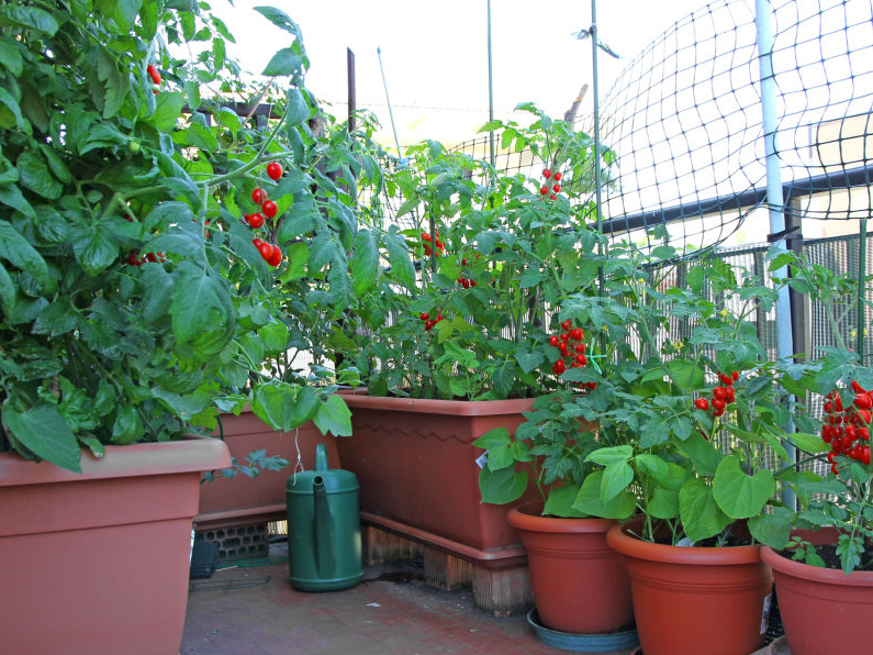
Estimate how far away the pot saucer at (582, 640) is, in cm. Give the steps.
Endpoints: (527, 622), (638, 641)
True size ≈ 32.3 cm
Apparent size = sqrt((638 - 527)^2 + (641 - 622)^2) = 113 px
Focal length ≈ 810 px
Depth = focal length * true size / apparent size = 810 * 32.3 / 113 = 231.5 cm
